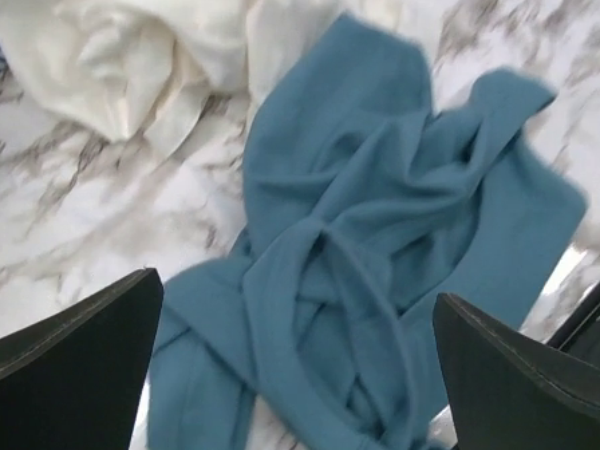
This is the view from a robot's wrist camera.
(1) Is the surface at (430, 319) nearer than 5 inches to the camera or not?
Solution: No
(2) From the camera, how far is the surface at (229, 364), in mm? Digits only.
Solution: 297
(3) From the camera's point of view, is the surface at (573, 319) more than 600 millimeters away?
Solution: No
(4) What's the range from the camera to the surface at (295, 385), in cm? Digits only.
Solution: 28.2
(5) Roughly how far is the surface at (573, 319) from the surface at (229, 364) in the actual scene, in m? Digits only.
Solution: 0.229
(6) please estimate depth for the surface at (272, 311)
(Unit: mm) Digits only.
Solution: 291
